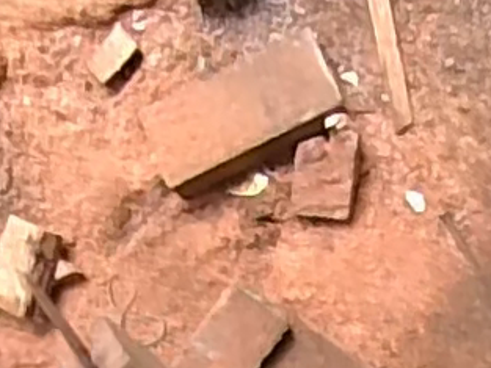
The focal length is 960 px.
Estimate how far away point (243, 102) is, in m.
0.58
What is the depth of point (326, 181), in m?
0.58
